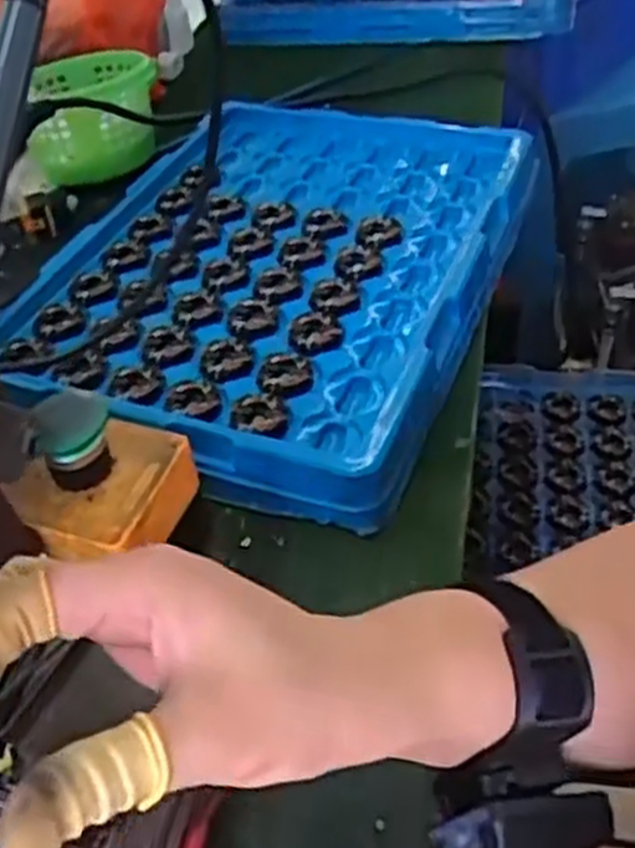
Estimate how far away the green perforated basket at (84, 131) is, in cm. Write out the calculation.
Edge pixels: (92, 52), (92, 185)
Real size ≈ 11.2 cm
Size in pixels = 185 - 52 = 133 px
Focal length ≈ 930 px
Depth = focal length × real size / size in pixels = 930 × 11.2 / 133 = 78.3 cm
